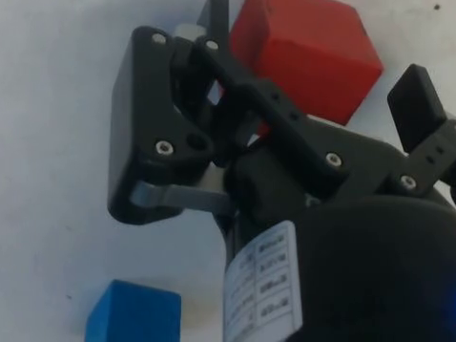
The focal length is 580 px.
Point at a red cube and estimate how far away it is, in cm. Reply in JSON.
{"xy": [304, 56], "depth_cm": 21.4}
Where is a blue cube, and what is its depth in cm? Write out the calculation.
Position in the image: (133, 325)
Opposite edges: (92, 310), (180, 310)
Apparent size = 180 - 92 = 88 px
Real size: about 6.0 cm
Depth = focal length * real size / apparent size = 580 * 6.0 / 88 = 39.5 cm
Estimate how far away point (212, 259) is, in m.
0.377
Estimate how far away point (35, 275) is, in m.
0.372
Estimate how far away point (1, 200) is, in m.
0.326
